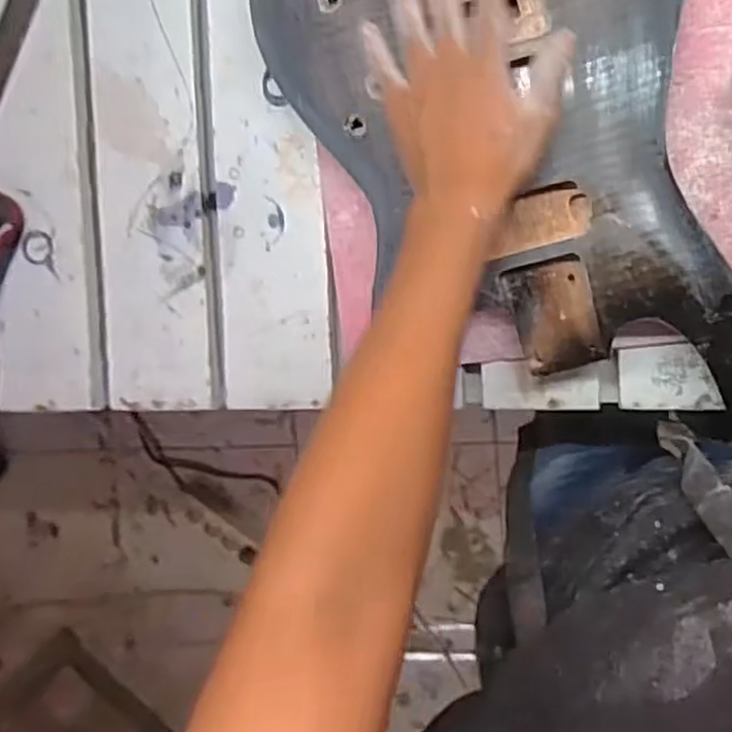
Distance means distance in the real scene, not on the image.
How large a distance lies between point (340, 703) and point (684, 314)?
29.7 cm

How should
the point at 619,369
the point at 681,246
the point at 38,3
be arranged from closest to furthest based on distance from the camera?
1. the point at 681,246
2. the point at 619,369
3. the point at 38,3

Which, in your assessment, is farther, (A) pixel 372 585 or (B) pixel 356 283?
(B) pixel 356 283

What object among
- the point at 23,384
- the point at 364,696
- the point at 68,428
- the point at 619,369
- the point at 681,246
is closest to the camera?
the point at 364,696

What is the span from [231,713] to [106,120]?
476 millimetres

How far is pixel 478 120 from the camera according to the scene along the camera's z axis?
1.410 feet

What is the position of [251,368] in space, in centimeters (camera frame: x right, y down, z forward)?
(-8.6, -0.3, 62.1)

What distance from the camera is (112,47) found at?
0.605m

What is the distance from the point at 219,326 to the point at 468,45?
12.01 inches

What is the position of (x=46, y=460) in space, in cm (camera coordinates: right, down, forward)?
(-65.4, 17.7, 178.4)

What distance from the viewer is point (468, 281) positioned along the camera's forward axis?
41.3 centimetres

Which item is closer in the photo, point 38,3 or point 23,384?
point 38,3

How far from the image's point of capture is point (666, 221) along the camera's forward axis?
44.4 cm

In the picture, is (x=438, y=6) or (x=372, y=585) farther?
(x=438, y=6)

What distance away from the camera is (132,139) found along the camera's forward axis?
2.016 ft

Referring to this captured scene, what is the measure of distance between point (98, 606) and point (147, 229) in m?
1.281

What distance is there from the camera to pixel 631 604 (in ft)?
1.240

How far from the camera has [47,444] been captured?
174.9 centimetres

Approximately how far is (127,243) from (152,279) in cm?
3.8

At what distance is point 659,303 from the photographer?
0.455m

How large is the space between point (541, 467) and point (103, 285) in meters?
0.403

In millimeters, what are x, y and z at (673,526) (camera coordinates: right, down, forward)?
(186, 96, 436)

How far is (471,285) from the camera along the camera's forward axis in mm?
414
